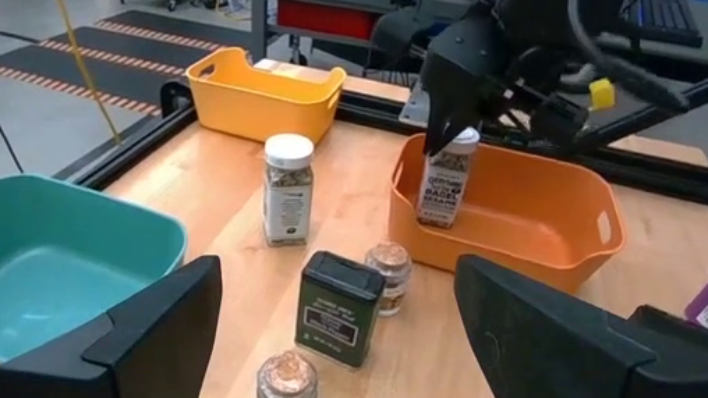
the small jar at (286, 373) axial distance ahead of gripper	13 cm
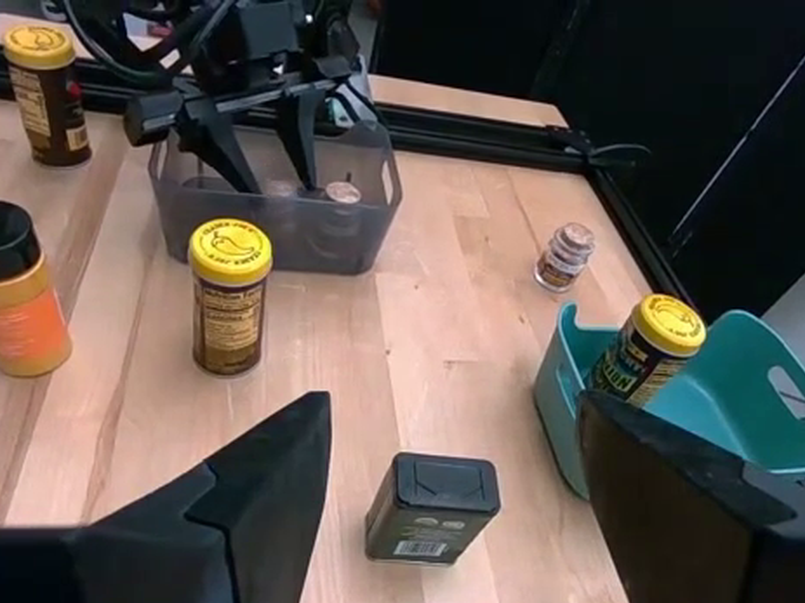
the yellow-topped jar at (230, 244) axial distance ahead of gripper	24 cm
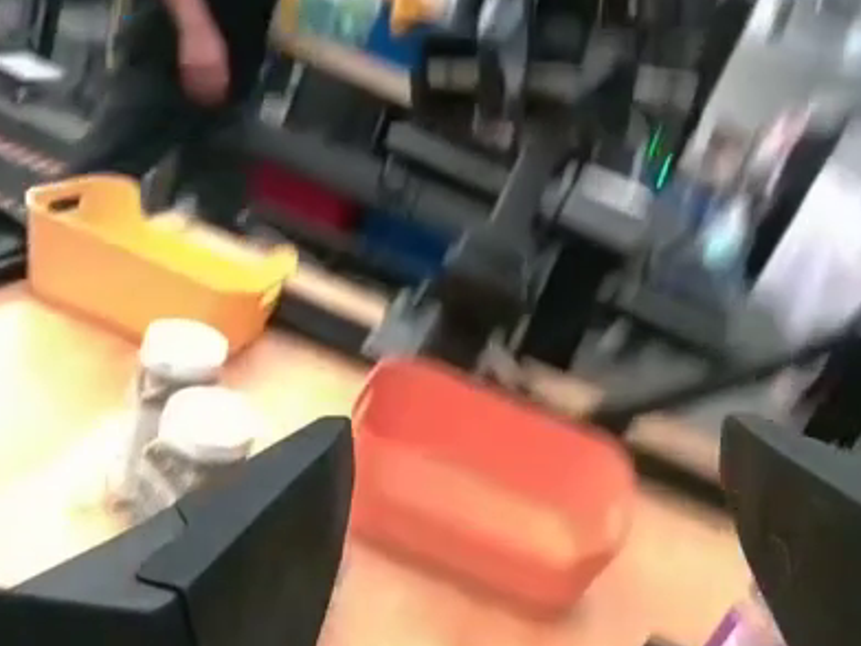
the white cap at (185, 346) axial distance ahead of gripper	27 cm
